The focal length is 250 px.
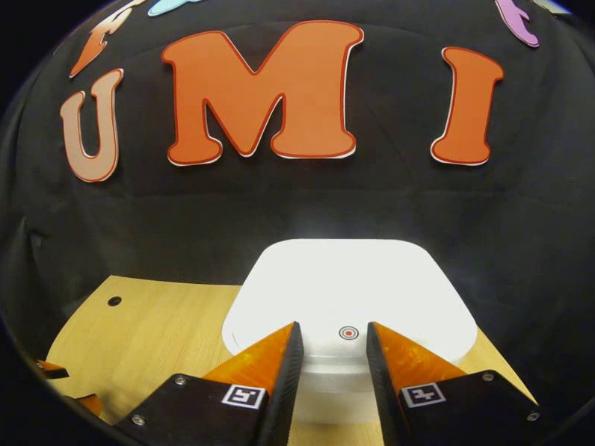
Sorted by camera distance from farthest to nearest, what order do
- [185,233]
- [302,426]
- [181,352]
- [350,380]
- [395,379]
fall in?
[185,233] → [181,352] → [302,426] → [350,380] → [395,379]

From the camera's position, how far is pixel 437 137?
0.37 m

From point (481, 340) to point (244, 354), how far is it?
50.6cm

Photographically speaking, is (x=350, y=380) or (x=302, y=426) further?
(x=302, y=426)

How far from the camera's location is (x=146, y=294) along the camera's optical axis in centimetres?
54.7

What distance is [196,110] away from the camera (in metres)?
0.36

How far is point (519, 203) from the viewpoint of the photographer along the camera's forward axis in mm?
408

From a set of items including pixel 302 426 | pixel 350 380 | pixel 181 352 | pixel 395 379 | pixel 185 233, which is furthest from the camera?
pixel 185 233

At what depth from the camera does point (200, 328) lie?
0.45m

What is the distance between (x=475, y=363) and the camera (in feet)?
0.96

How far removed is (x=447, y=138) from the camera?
0.36 m

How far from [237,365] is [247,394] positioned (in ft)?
0.10

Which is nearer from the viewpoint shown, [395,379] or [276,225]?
[395,379]

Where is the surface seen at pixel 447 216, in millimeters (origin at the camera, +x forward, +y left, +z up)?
(451, -313, 23)

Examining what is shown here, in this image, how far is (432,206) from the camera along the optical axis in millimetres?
442

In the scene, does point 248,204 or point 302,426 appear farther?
point 248,204

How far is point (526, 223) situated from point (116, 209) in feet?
3.40

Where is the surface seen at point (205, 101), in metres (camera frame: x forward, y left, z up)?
(0.351, 0.159, 0.234)

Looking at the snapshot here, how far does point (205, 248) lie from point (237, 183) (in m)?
0.20

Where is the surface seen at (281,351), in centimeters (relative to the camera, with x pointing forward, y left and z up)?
(11.1, 1.0, -7.5)

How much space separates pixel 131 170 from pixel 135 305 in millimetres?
371

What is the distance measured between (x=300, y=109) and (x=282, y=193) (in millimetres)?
174

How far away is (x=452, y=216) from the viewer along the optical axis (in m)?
0.45
